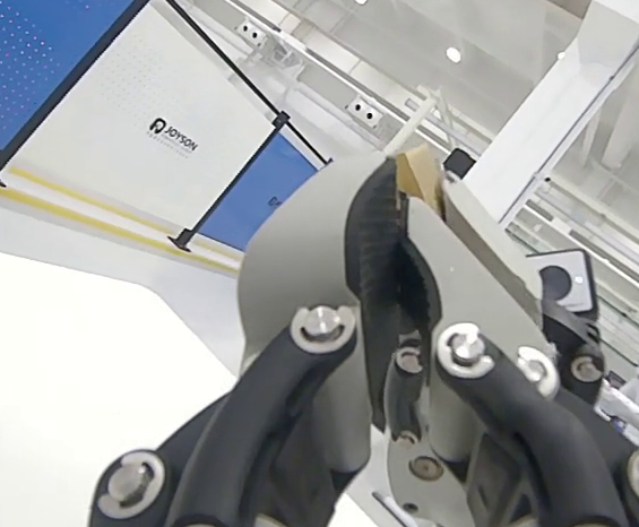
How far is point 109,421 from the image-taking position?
50.1 cm

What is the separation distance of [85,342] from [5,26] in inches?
81.51

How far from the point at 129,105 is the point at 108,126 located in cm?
14.3

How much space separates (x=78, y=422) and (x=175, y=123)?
2.816 meters

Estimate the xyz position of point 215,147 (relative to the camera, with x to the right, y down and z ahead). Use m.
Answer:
(-0.635, -0.713, 3.423)

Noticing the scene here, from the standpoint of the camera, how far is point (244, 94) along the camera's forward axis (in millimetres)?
3273

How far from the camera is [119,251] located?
2.876m

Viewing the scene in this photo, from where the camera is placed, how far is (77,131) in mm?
2702

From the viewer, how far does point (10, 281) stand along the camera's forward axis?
578 millimetres

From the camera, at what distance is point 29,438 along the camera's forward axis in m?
0.421

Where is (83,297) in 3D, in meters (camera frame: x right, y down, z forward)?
(-0.261, 0.037, 0.658)

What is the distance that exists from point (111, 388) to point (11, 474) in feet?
0.548

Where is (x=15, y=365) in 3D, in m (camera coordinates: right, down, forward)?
(-0.240, 0.080, 0.478)

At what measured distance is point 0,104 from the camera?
2350 mm

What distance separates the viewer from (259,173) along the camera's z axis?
12.774ft

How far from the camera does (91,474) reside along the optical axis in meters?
0.432
